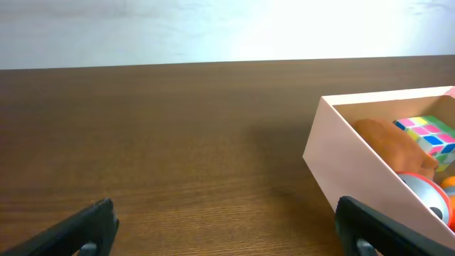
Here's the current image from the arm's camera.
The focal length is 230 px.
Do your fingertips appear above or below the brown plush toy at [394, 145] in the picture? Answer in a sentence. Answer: In the picture, the fingertips are below the brown plush toy at [394, 145].
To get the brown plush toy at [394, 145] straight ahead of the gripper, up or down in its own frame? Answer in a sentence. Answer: In the gripper frame, the vertical direction toward the brown plush toy at [394, 145] is down.
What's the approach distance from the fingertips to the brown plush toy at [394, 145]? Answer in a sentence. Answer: Moving straight along its axis, the tool tip reaches the level of the brown plush toy at [394, 145] after 13.3 cm.
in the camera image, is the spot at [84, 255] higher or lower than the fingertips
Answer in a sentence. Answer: The spot at [84, 255] is lower in the camera image.
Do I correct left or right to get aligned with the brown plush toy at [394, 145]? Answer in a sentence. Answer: To line up with the brown plush toy at [394, 145], the gripper must shift right.
